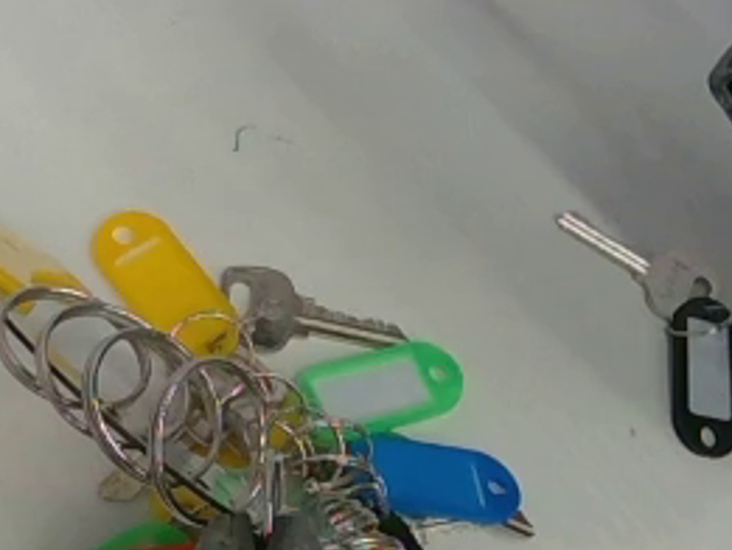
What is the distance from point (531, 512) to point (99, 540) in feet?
0.37

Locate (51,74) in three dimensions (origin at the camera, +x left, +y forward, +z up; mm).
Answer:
(86, 301, 55)

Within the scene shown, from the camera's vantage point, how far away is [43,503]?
24.7 cm

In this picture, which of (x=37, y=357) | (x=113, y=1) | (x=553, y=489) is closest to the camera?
(x=37, y=357)

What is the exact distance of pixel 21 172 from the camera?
0.934 ft

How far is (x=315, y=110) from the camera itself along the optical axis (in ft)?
1.06

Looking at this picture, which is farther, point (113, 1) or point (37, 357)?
point (113, 1)

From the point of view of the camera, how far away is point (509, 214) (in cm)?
32.6

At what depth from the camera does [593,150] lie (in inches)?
13.66

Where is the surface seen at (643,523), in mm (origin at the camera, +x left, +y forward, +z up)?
(-74, 293, -67)

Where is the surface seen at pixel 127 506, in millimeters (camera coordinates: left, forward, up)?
(57, 253, -55)

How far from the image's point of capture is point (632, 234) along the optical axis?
13.26 inches

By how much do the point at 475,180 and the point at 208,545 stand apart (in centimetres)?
21.7

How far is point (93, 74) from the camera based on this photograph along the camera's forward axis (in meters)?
0.30

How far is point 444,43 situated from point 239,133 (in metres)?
0.08

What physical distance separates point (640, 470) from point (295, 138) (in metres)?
0.13

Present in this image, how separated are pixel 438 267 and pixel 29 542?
0.441ft

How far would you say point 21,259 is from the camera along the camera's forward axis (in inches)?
10.64

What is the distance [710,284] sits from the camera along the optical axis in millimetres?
337

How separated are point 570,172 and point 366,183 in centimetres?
6.6

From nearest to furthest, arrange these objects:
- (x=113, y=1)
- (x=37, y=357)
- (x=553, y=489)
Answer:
(x=37, y=357), (x=553, y=489), (x=113, y=1)

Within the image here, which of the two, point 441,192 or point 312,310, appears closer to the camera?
point 312,310
